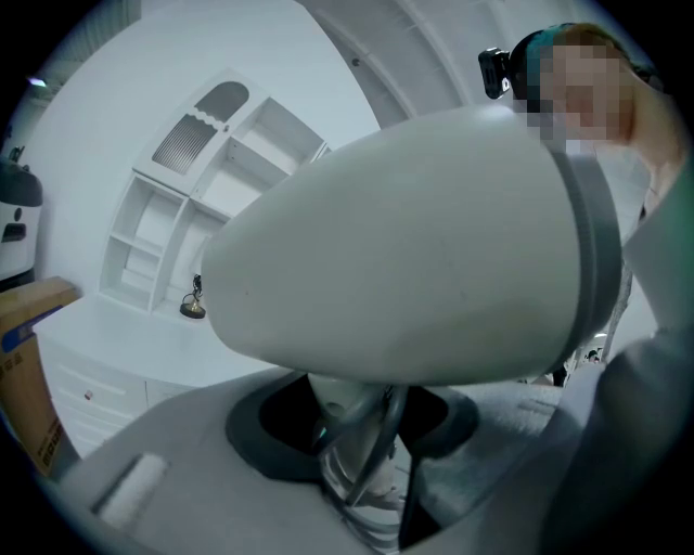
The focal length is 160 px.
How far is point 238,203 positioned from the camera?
749 mm

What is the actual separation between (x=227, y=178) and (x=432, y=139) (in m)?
1.07

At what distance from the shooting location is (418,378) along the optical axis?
5.2 centimetres

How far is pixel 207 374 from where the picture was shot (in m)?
0.36

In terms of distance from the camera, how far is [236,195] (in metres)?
0.73

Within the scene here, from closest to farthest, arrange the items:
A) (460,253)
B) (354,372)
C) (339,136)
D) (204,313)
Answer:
(460,253)
(354,372)
(204,313)
(339,136)

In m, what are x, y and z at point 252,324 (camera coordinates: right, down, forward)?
(-0.050, 0.022, 0.075)

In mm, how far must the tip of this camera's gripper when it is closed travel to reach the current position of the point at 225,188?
1047

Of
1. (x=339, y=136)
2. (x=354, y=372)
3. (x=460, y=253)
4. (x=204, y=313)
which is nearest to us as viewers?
(x=460, y=253)

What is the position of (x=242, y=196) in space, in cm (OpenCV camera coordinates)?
(-59.7, -47.3, 75.5)

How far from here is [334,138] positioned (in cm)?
101.6

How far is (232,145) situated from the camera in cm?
52.9

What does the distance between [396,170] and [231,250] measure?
88 millimetres

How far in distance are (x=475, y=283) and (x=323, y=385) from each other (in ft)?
0.28

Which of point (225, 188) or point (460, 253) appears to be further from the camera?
point (225, 188)

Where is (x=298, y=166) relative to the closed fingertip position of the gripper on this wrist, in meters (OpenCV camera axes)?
(-0.342, -0.810, 0.807)

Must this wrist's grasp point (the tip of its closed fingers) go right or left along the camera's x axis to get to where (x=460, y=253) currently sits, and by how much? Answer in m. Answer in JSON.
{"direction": "right", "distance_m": 0.022}

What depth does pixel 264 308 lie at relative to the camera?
0.07 meters

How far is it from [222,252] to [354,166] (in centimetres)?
8.7

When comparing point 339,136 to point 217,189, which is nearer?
point 217,189

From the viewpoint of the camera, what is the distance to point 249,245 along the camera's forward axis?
7.0 cm

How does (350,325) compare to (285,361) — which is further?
(285,361)

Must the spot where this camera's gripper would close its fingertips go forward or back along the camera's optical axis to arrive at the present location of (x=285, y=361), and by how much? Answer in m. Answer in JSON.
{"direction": "back", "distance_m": 0.036}

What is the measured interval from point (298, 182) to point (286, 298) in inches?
1.92

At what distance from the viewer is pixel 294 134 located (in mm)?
747

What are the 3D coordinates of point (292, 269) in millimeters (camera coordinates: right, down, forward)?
(-22, -5, 60)
